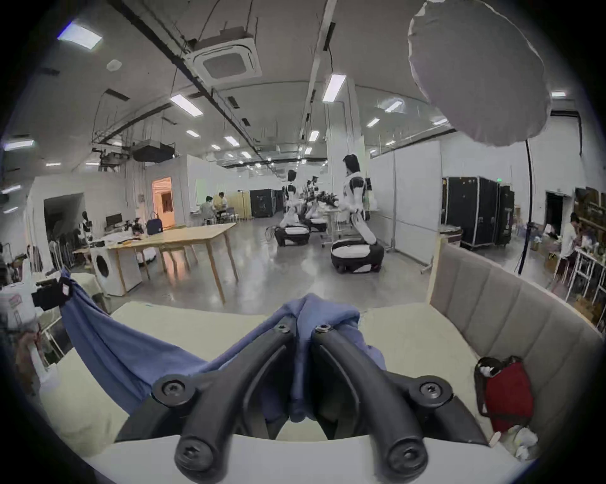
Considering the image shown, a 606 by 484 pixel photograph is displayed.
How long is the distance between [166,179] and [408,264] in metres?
8.215

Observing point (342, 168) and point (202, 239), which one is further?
point (342, 168)

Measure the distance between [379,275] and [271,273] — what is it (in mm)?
1465

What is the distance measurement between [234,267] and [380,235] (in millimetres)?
2739

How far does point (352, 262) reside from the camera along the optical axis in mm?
2188

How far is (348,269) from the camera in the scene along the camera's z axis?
2277 mm

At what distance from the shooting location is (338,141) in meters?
5.065

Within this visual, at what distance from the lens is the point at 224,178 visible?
7.047 meters

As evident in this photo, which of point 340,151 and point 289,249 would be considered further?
point 340,151

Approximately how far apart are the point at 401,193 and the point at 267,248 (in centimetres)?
274.8

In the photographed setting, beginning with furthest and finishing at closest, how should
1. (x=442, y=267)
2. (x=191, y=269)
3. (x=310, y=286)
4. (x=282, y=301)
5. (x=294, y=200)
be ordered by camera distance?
1. (x=294, y=200)
2. (x=191, y=269)
3. (x=310, y=286)
4. (x=282, y=301)
5. (x=442, y=267)

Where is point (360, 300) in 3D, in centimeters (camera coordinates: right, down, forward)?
(58.7, 58.7, 169.8)

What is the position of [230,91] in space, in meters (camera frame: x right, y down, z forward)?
(-2.559, -5.320, 4.502)

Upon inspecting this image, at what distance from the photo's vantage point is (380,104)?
17.841ft

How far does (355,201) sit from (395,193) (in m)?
1.235

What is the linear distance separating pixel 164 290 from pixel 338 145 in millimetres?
5768

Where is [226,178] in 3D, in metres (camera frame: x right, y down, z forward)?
(-3.356, -2.800, 7.082)

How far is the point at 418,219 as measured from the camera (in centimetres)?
227.3

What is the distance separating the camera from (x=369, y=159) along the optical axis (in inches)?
133.99

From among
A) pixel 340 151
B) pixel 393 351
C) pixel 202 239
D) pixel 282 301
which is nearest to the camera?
pixel 393 351

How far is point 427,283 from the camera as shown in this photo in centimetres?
181.2

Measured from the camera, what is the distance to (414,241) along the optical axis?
241.3cm

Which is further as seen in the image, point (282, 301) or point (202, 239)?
point (282, 301)
